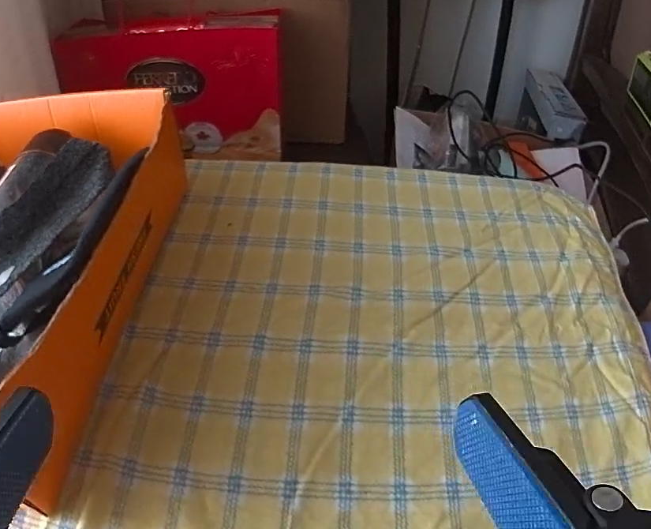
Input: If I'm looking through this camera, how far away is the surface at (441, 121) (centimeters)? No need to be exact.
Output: 73 cm
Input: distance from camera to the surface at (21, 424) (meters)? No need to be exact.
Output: 0.08 m
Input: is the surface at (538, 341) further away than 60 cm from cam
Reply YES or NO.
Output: NO
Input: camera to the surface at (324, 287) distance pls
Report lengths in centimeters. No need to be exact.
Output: 34 cm
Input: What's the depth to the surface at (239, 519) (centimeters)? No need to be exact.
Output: 22 cm
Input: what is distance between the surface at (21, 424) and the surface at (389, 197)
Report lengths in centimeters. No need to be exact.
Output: 36 cm
